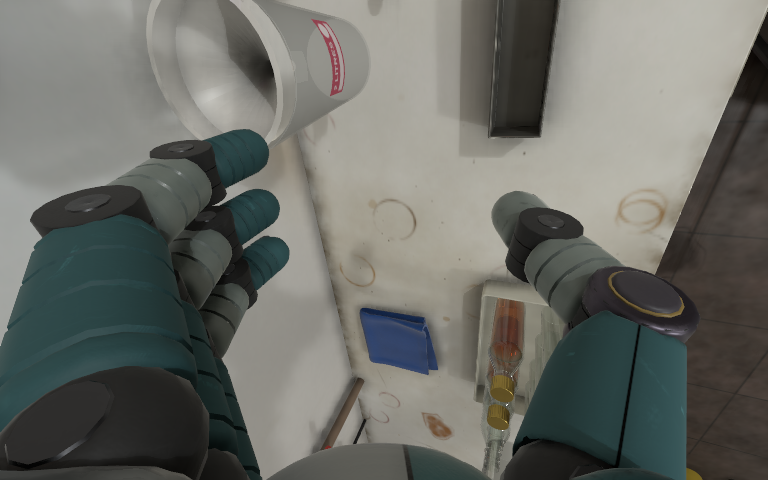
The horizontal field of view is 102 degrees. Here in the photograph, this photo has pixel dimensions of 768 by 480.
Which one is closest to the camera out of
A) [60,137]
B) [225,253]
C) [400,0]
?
[225,253]

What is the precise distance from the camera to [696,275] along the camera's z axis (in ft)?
4.104

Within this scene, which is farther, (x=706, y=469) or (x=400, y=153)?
(x=706, y=469)

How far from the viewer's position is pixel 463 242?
1.766ft

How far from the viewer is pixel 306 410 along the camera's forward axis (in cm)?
68.8

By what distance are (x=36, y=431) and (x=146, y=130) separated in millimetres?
379

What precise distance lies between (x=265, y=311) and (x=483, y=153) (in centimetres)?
43.0

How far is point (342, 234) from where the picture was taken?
0.633 m

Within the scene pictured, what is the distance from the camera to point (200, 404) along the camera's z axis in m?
0.060

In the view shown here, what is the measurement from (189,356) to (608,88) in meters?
0.467

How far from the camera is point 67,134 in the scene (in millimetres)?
275

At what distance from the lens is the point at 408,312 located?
676 mm

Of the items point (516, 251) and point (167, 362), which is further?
point (516, 251)

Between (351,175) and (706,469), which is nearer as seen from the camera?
(351,175)

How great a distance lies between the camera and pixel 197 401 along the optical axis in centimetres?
6.0

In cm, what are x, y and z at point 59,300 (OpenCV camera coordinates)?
(-6.7, 1.3, 6.5)

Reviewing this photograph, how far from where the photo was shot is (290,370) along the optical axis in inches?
24.29

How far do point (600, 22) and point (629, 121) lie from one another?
0.115 meters

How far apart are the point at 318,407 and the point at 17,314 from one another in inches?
30.34

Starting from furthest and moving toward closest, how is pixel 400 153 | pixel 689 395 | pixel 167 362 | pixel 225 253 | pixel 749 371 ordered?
pixel 689 395 → pixel 749 371 → pixel 400 153 → pixel 225 253 → pixel 167 362

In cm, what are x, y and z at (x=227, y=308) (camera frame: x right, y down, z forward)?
(-8.4, 3.7, 16.8)

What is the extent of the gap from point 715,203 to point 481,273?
3.800 ft

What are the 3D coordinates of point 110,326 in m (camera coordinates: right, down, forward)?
(-0.053, 0.017, 0.061)
